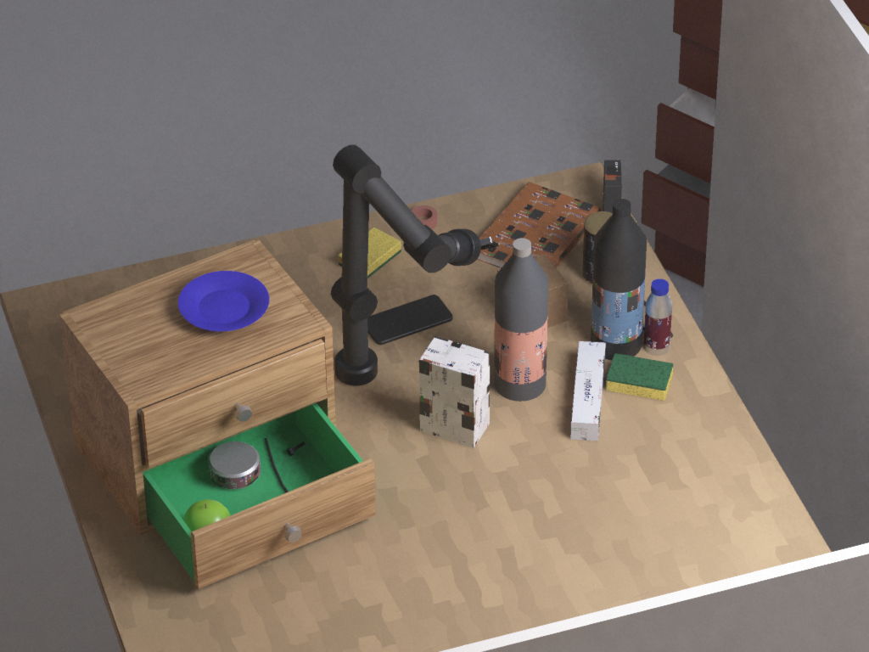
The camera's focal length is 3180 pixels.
point (x=695, y=579) to the book near (x=539, y=224) straight line	2.9 ft
viewer distance to the book near (x=539, y=224)	18.6 ft
point (x=227, y=294) distance to camera	16.8 ft
the bottle near (x=658, y=319) observed depth	17.6 ft
farther of the box near (x=588, y=390) and point (x=103, y=258)	point (x=103, y=258)
